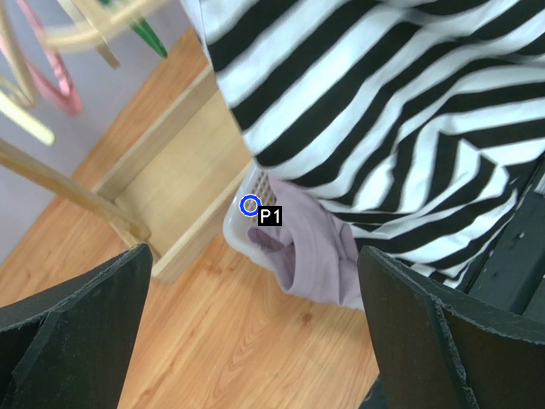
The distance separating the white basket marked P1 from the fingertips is 37.3 cm.
